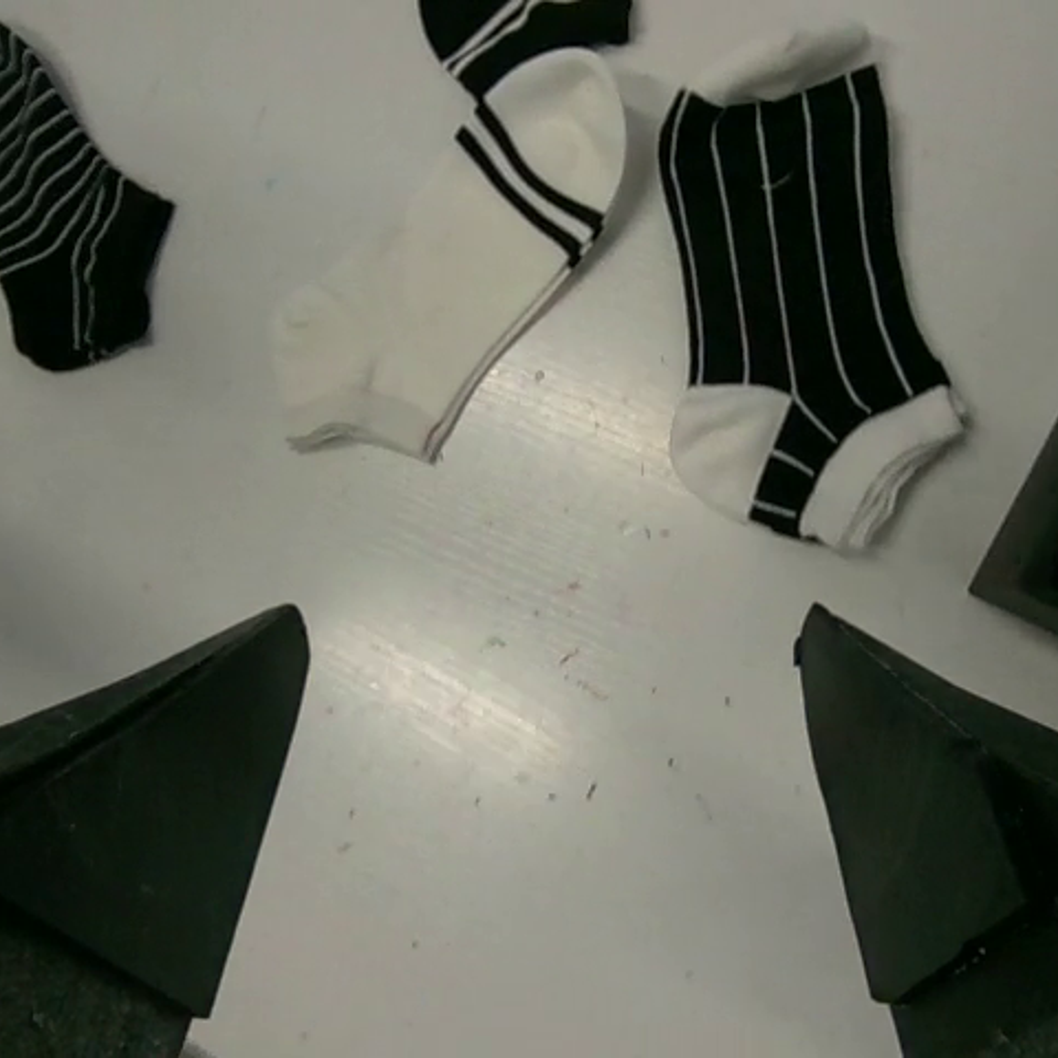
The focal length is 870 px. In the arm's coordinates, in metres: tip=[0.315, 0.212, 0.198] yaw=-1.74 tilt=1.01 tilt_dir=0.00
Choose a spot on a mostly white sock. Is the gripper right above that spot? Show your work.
Mostly white sock: pixel (382, 351)
Going straight down, the gripper lands at: (705, 626)
Error right in the image ≈ -0.133 m
Error up in the image ≈ 0.115 m
Image right, in the arm's axes = (cos(yaw), sin(yaw)) = (cos(-1.74), sin(-1.74)) = (-0.168, -0.986)
Image up, in the arm's axes = (-sin(yaw), cos(yaw)) = (0.986, -0.168)
Move = error right × image right + error up × image up = -0.133 × (-0.168, -0.986) + 0.115 × (0.986, -0.168) = (0.136, 0.112) m
Goal = tip + move = (0.315, 0.212) + (0.136, 0.112) = (0.451, 0.324) m
Length of the move = √(0.136² + 0.112²) = 0.176 m
Lined up (within 0.02 m)? 0.176 ≥ 0.02, so no
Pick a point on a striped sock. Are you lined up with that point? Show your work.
Striped sock: pixel (818, 402)
Going straight down, the gripper lands at: (705, 626)
Error right in the image ≈ 0.044 m
Error up in the image ≈ 0.081 m
Image right, in the arm's axes = (cos(yaw), sin(yaw)) = (cos(-1.74), sin(-1.74)) = (-0.168, -0.986)
Image up, in the arm's axes = (-sin(yaw), cos(yaw)) = (0.986, -0.168)
Move = error right × image right + error up × image up = 0.044 × (-0.168, -0.986) + 0.081 × (0.986, -0.168) = (0.072, -0.057) m
Goal = tip + move = (0.315, 0.212) + (0.072, -0.057) = (0.387, 0.155) m
Length of the move = √(0.072² + (-0.057)²) = 0.092 m
Lined up (within 0.02 m)? 0.092 ≥ 0.02, so no
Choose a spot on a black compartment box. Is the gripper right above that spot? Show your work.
Black compartment box: pixel (1039, 574)
Going straight down, the gripper lands at: (705, 626)
Error right in the image ≈ 0.101 m
Error up in the image ≈ 0.014 m
Image right, in the arm's axes = (cos(yaw), sin(yaw)) = (cos(-1.74), sin(-1.74)) = (-0.168, -0.986)
Image up, in the arm's axes = (-sin(yaw), cos(yaw)) = (0.986, -0.168)
Move = error right × image right + error up × image up = 0.101 × (-0.168, -0.986) + 0.014 × (0.986, -0.168) = (-0.003, -0.102) m
Goal = tip + move = (0.315, 0.212) + (-0.003, -0.102) = (0.312, 0.110) m
Length of the move = √((-0.003)² + (-0.102)²) = 0.102 m
Lined up (within 0.02 m)? 0.102 ≥ 0.02, so no
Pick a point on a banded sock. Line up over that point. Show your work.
Banded sock: pixel (481, 38)
Going straight down, the gripper lands at: (705, 626)
Error right in the image ≈ -0.088 m
Error up in the image ≈ 0.248 m
Image right, in the arm's axes = (cos(yaw), sin(yaw)) = (cos(-1.74), sin(-1.74)) = (-0.168, -0.986)
Image up, in the arm's axes = (-sin(yaw), cos(yaw)) = (0.986, -0.168)
Move = error right × image right + error up × image up = -0.088 × (-0.168, -0.986) + 0.248 × (0.986, -0.168) = (0.259, 0.045) m
Goal = tip + move = (0.315, 0.212) + (0.259, 0.045) = (0.574, 0.257) m
Length of the move = √(0.259² + 0.045²) = 0.263 m
Lined up already (within 0.02 m)? 0.263 ≥ 0.02, so no
